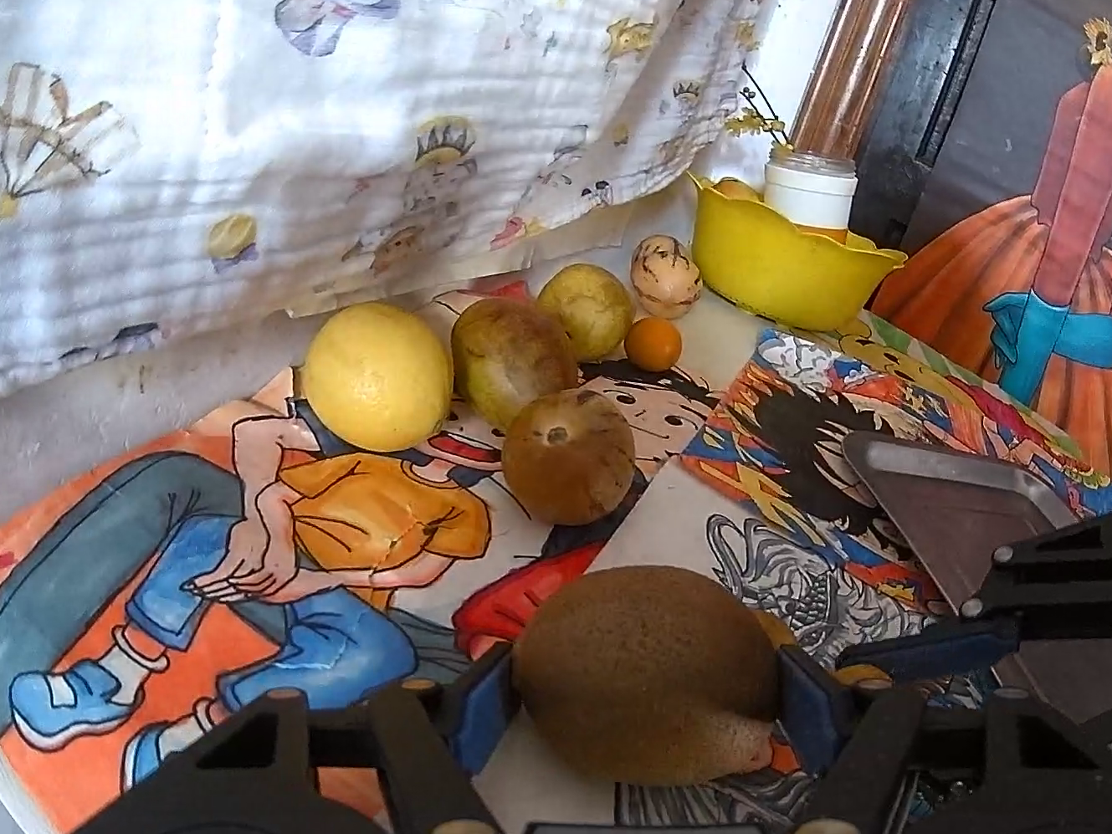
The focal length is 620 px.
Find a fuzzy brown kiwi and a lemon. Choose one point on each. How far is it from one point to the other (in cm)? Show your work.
Fuzzy brown kiwi: pixel (642, 679), depth: about 12.7 cm
Lemon: pixel (378, 378), depth: about 19.9 cm
Offset in the image plane: about 12.2 cm
Depth offset = 19.9 - 12.7 = 7.2 cm
Distance = sqrt(offset in the image plane^2 + depth offset^2) = sqrt(12.2^2 + 7.2^2) = 14.2 cm
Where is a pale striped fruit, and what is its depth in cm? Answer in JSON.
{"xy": [667, 278], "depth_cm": 42.9}
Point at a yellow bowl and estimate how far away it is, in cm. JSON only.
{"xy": [788, 269], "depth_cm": 47.6}
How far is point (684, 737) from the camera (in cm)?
12.7
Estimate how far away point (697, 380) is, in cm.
37.2
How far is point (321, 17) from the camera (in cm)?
10.0
